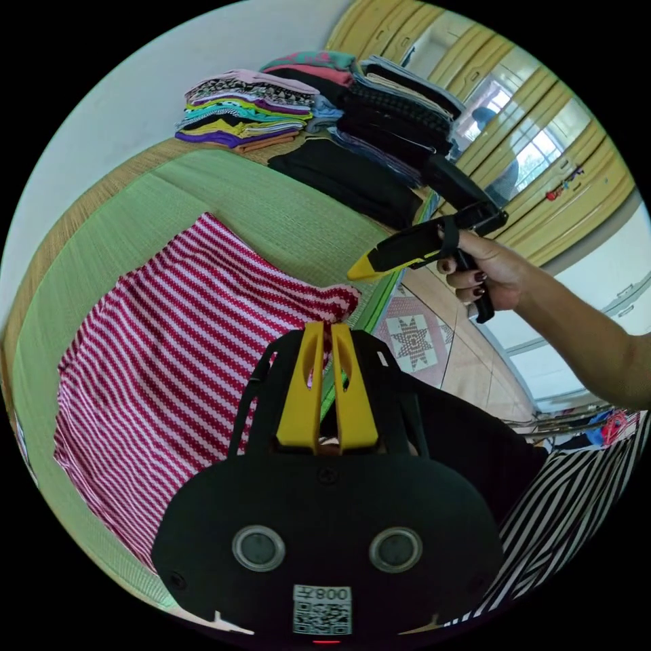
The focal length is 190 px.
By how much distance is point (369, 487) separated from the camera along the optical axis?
44 millimetres

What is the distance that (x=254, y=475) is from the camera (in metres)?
0.045
